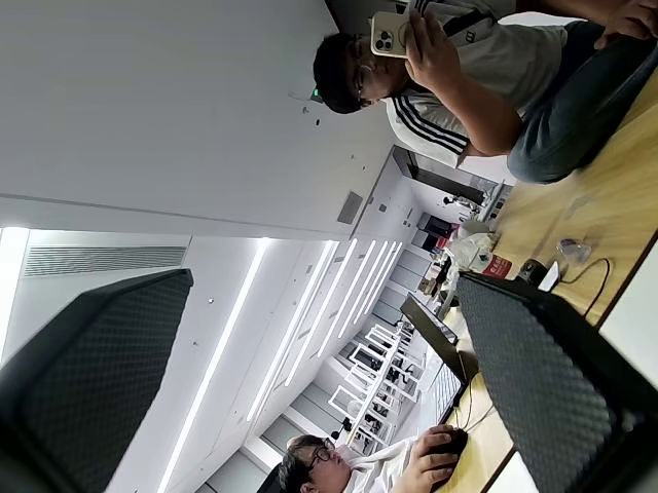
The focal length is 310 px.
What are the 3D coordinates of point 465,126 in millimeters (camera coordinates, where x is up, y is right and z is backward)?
(352, 352, -807)

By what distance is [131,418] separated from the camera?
0.216ft

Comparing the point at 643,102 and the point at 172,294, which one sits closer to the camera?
the point at 172,294

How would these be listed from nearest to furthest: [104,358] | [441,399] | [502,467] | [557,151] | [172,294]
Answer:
[104,358] < [172,294] < [502,467] < [557,151] < [441,399]

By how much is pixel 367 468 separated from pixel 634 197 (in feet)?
3.342

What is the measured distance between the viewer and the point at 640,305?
1.059 ft

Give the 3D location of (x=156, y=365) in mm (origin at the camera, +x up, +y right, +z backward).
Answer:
(-25, -42, -75)

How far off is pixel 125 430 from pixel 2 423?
0.025 metres

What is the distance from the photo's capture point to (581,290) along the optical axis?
465mm

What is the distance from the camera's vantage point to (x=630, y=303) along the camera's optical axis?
34.0cm

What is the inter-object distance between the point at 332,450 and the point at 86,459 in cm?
122.1

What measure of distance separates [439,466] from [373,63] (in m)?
0.995

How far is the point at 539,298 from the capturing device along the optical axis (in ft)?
0.210

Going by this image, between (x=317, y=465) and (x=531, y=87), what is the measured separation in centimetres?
134.3

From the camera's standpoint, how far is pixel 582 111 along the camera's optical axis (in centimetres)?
68.3

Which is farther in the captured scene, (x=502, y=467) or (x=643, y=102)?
(x=643, y=102)

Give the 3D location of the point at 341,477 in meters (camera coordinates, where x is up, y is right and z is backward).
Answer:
(-0.717, 0.043, -1.043)

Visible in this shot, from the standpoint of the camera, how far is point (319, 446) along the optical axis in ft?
3.587

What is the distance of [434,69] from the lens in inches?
26.98

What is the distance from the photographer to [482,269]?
817mm

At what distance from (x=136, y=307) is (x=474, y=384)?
0.779 m

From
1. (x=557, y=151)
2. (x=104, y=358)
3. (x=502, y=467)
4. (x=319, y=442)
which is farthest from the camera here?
(x=319, y=442)

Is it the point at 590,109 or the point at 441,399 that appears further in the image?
the point at 441,399
